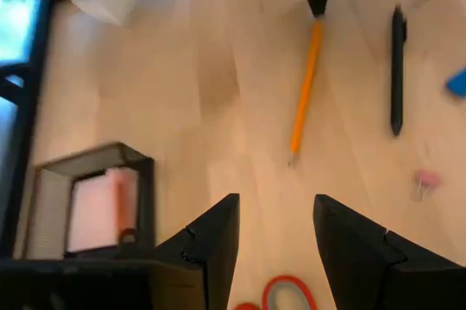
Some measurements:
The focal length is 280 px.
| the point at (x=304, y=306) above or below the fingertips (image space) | below |
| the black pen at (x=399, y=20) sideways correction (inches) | 5 right |
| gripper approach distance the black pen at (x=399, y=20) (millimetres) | 211 |
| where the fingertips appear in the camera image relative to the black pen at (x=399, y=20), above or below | below |
